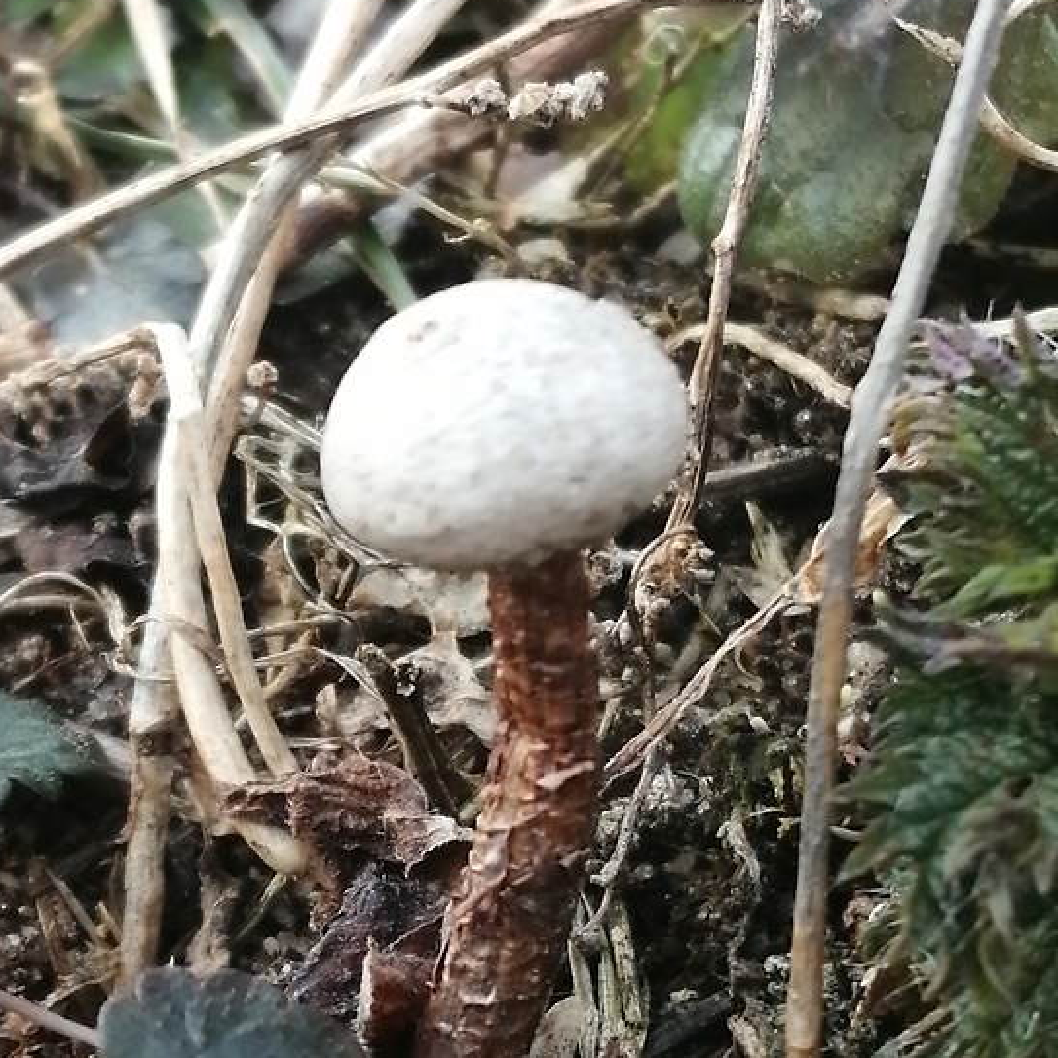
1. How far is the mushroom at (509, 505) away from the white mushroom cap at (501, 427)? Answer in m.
0.003 metres
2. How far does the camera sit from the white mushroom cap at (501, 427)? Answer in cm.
8.1 centimetres
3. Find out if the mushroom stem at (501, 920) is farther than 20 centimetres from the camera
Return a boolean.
false
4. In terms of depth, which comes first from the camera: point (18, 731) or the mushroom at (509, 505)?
the mushroom at (509, 505)
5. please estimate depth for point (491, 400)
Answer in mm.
81 millimetres
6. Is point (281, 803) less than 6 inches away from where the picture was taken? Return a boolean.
true
